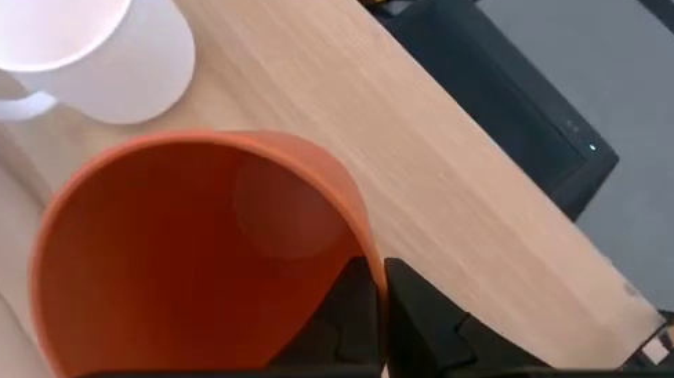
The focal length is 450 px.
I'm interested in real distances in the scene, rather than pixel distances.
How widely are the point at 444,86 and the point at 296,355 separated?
759 millimetres

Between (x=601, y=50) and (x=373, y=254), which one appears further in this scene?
(x=601, y=50)

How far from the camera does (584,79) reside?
4.121ft

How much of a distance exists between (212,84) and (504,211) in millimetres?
238

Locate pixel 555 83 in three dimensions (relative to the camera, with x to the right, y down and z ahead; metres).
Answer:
(0.619, -0.297, 1.256)

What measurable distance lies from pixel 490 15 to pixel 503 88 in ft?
2.17

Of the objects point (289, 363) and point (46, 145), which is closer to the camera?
point (289, 363)

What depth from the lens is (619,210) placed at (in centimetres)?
119.7

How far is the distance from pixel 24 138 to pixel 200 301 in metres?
0.41

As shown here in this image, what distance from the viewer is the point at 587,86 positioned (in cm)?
125.2

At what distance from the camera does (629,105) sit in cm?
123.7

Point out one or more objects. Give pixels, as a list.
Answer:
- white mug [133,51]

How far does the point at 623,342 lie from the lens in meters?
0.25

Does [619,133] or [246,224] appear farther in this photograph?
[619,133]

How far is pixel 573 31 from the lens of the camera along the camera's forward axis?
1285mm

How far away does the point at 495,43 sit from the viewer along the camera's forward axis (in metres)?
0.75

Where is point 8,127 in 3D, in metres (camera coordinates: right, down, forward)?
(-0.331, -0.062, 0.453)

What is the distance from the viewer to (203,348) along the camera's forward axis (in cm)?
13.5
